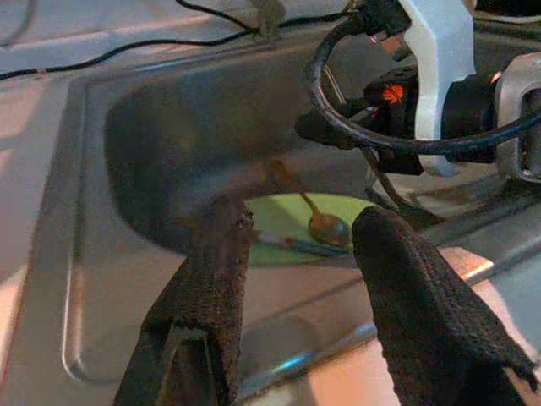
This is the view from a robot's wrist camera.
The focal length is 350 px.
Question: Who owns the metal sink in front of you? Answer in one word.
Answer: Unknown

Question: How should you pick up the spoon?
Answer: I should grip it gently by its handle and lift it slowly so that it doesn't slip or knock what's around it.

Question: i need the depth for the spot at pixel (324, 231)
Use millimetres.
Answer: About 372 mm

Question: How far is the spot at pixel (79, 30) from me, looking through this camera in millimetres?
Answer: About 398 mm

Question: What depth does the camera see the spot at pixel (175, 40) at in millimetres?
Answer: About 436 mm

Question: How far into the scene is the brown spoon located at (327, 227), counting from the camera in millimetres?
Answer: About 375 mm

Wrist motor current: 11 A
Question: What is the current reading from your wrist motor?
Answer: It reads 11 A.

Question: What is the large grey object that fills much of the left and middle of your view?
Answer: It is a metal sink.

